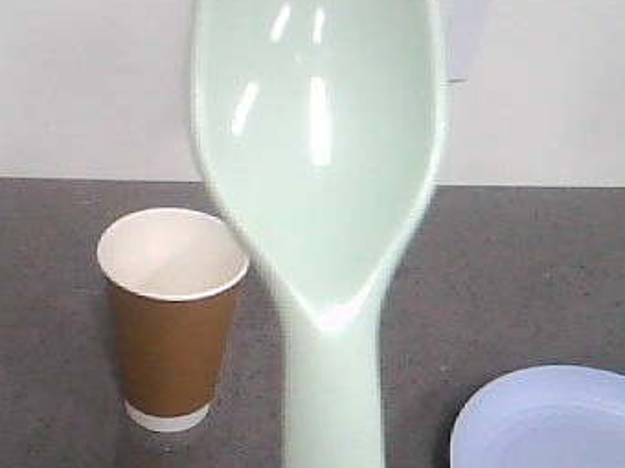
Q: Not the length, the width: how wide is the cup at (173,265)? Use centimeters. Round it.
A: around 7 centimeters
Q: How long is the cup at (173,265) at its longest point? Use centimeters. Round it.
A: around 14 centimeters
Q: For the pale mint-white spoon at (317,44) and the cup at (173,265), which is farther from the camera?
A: the cup
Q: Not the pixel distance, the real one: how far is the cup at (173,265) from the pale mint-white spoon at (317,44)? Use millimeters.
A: around 448 millimeters
